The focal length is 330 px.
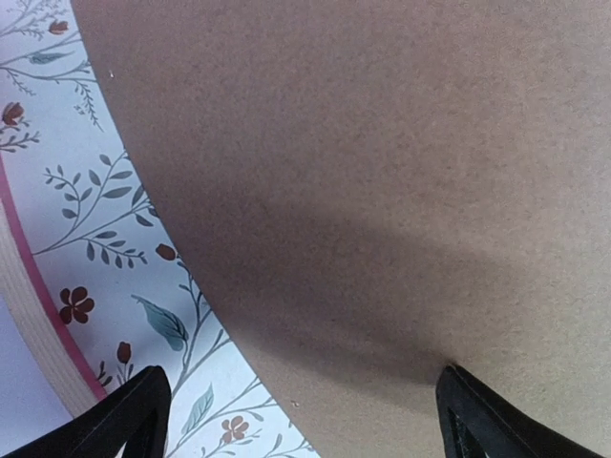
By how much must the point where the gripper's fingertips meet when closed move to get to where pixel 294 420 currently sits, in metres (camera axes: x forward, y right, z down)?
(0.057, -0.005, 0.052)

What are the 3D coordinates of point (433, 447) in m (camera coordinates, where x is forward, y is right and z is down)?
(0.106, 0.054, 0.092)

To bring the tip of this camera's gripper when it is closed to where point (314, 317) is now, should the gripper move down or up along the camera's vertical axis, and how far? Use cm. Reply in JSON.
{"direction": "up", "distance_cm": 2.0}

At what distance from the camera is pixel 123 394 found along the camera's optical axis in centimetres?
7.1

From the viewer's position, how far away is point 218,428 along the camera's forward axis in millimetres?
134

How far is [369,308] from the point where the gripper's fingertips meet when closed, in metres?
0.033

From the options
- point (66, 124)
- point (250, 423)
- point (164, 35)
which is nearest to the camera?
point (164, 35)

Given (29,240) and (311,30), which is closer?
(311,30)

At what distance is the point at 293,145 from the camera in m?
0.086

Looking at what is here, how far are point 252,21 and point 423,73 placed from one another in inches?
1.87

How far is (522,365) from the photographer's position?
73 millimetres

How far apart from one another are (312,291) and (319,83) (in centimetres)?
6.3

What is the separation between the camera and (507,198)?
63 mm

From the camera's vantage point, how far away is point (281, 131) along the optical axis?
3.37 inches

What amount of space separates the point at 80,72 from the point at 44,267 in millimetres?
93

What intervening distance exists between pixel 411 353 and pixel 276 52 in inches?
3.79

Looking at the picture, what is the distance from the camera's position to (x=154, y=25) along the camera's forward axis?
0.299ft

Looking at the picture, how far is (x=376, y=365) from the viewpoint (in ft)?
0.336

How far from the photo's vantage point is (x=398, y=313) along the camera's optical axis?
9.0 cm

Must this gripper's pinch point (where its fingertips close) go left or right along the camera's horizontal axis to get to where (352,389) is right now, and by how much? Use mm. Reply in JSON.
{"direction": "right", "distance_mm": 19}

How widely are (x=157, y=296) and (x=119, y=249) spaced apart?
26mm

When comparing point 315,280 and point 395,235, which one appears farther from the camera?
point 315,280

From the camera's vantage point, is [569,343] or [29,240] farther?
[29,240]

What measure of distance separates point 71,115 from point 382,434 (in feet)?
0.656

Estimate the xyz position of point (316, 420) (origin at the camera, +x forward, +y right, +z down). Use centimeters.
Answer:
(14.0, 0.7, 9.6)

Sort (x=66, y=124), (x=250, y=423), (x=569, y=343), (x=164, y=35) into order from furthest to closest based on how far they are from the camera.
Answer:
(x=250, y=423) → (x=66, y=124) → (x=164, y=35) → (x=569, y=343)

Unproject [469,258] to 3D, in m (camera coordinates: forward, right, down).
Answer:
(0.073, 0.041, 0.008)
